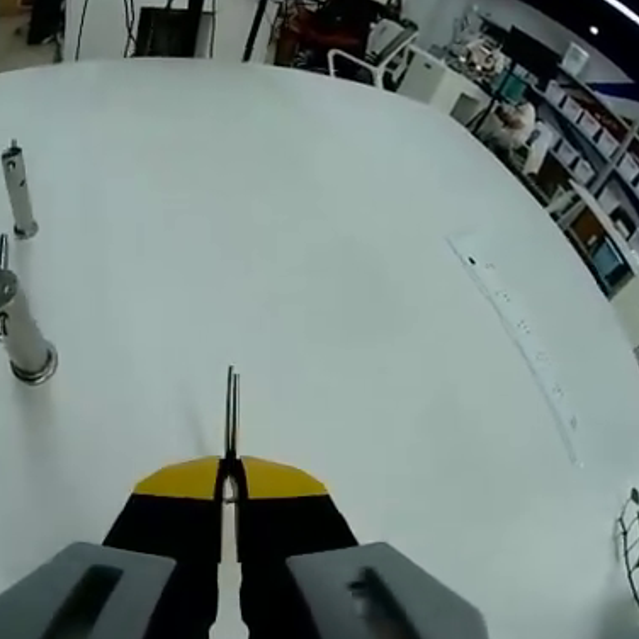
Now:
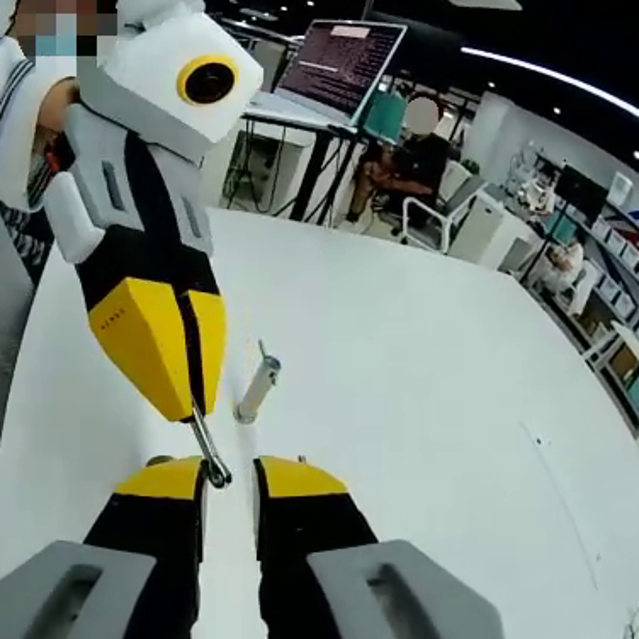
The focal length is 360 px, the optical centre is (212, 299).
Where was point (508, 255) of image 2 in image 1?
[455, 111]
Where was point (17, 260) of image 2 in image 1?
out of view
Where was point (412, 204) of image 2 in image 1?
[337, 56]
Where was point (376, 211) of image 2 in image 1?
[300, 66]
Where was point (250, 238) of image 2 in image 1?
[96, 78]
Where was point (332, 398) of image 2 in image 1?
[150, 202]
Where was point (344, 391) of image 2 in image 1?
[169, 194]
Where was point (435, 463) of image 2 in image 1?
[305, 272]
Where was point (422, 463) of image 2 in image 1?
[281, 271]
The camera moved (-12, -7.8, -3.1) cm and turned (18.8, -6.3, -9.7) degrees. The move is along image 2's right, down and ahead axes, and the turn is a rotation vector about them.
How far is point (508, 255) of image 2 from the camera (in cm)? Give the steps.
Same point in image 1: (455, 111)
Lens distortion: too large to triangulate
Estimated depth ≈ 274.7 cm
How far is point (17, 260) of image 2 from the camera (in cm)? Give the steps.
Same point in image 1: out of view, so can't triangulate
Estimated depth ≈ 30.5 cm
